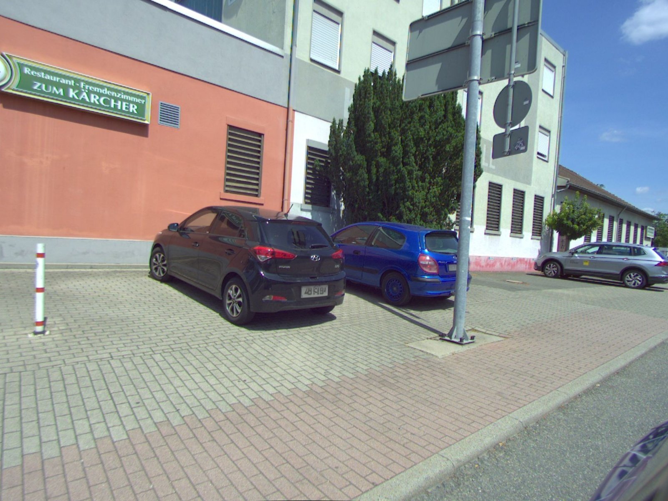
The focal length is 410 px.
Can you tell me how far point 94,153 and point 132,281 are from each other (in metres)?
2.60

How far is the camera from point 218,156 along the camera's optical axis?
9.29 meters

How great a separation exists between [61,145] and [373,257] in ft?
19.7

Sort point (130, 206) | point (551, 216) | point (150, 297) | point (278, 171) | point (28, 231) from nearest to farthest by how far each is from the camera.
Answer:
1. point (150, 297)
2. point (28, 231)
3. point (130, 206)
4. point (278, 171)
5. point (551, 216)

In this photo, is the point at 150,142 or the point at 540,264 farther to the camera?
the point at 540,264

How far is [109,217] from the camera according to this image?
25.5 ft

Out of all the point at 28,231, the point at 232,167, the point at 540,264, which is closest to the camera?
the point at 28,231

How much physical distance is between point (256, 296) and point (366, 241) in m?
3.67

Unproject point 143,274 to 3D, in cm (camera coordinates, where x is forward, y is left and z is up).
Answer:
(737, 348, -43)

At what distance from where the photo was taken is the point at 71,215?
24.0ft

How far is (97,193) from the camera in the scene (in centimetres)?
759

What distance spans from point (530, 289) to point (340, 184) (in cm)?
567

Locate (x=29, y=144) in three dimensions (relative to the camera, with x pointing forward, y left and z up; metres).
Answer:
(6.82, 5.26, 1.76)

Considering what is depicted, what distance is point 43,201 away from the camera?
7.01 meters

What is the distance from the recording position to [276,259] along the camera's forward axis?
5182 millimetres

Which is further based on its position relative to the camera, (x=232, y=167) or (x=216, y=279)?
(x=232, y=167)

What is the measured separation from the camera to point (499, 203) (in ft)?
62.6

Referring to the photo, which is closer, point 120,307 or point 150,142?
point 120,307

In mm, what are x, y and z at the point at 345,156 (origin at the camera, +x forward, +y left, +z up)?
(10263, -259, 2234)

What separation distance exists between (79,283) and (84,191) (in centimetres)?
217

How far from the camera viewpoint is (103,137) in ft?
25.0

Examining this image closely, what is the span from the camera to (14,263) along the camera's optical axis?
6576mm

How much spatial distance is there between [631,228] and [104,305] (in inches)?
1548
